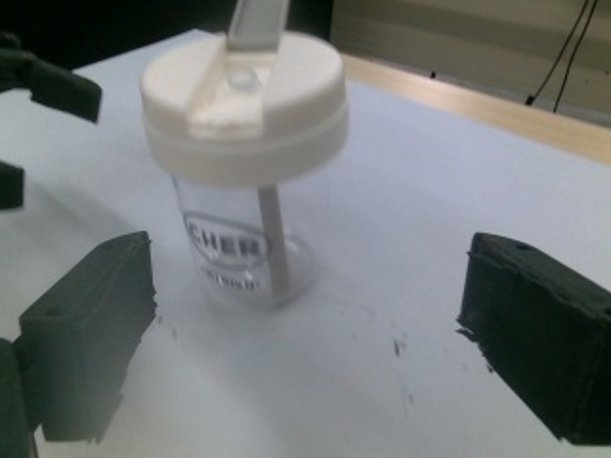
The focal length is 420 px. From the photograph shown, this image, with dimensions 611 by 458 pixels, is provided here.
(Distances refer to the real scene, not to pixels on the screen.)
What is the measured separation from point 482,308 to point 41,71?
0.25 m

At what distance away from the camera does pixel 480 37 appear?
52.67 inches

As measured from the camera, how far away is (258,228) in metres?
0.17

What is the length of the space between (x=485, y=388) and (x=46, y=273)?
9.23 inches

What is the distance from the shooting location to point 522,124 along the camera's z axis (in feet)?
1.31

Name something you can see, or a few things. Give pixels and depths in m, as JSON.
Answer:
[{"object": "cup", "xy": [237, 254], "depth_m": 0.180}]

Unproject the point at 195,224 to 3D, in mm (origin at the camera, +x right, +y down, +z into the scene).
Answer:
(-47, -2, 175)

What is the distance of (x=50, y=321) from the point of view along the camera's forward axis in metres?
0.06

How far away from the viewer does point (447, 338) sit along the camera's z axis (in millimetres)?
201

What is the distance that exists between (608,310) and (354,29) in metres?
1.70

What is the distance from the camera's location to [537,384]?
7.9 cm

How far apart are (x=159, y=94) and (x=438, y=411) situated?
0.539 ft

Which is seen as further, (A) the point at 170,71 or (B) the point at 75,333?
(A) the point at 170,71

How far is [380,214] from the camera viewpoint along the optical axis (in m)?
0.27

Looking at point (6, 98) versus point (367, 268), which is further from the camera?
point (6, 98)

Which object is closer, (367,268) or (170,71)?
(170,71)

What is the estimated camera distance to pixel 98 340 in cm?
6.9

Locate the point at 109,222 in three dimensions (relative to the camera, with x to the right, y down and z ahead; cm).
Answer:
(-12.8, -0.4, 26.2)
